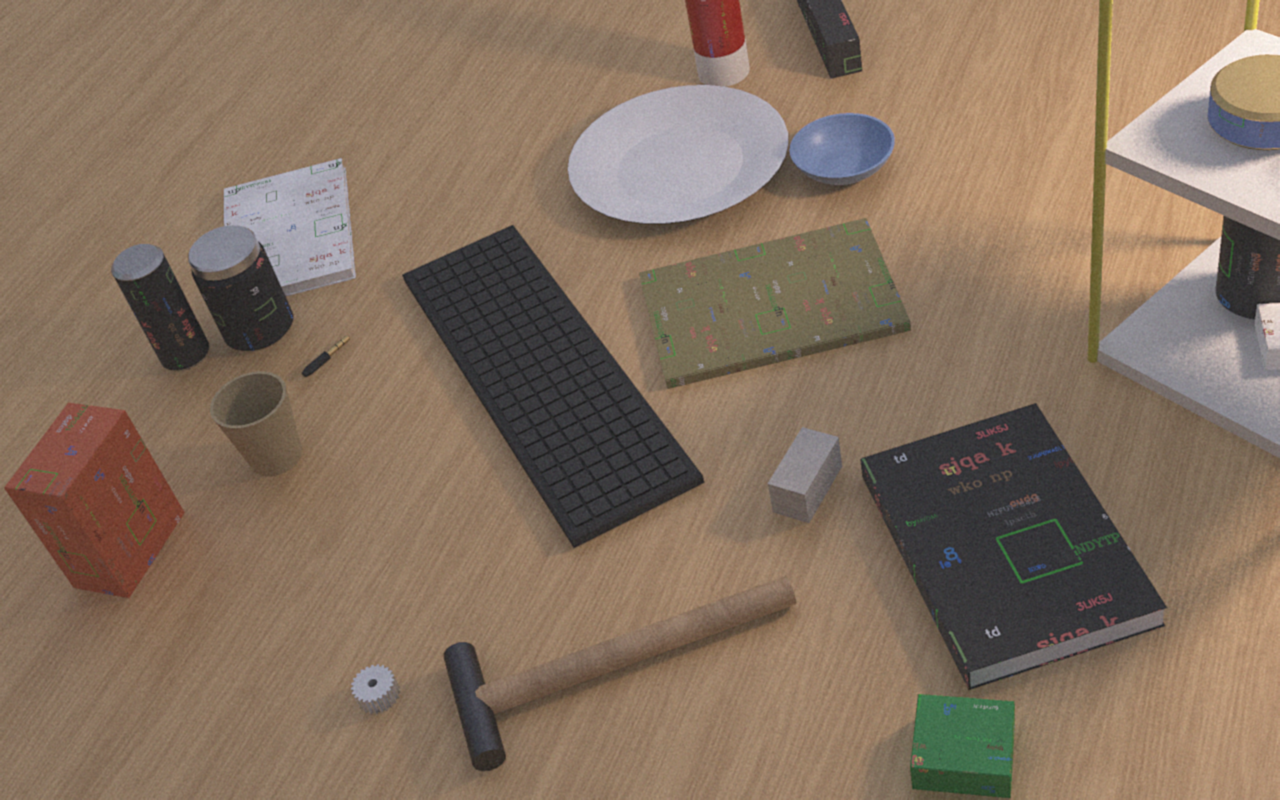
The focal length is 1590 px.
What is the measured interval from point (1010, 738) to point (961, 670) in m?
0.084

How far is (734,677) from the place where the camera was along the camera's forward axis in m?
1.260

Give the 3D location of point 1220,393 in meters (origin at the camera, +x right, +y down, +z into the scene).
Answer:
(0.495, -0.006, 1.356)

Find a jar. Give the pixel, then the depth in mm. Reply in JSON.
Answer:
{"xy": [240, 288], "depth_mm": 1580}

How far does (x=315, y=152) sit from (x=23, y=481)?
65.1 centimetres

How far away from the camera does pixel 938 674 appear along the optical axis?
122.9 cm

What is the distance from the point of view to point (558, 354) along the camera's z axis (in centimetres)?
153.3

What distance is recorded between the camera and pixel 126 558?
1.421m

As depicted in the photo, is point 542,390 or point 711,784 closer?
point 711,784

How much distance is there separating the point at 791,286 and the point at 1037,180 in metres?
0.286

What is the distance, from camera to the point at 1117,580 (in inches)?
48.45

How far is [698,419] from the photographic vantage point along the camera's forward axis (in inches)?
57.62

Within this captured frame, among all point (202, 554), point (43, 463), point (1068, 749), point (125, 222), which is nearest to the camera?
point (1068, 749)

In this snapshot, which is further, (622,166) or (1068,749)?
(622,166)

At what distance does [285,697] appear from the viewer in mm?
1324

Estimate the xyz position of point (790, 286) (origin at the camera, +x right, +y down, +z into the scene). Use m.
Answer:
(0.147, -0.111, 1.550)

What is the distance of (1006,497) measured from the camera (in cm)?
130.6

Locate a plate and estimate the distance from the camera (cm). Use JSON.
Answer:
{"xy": [678, 154], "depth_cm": 174.3}

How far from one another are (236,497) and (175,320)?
0.705 ft
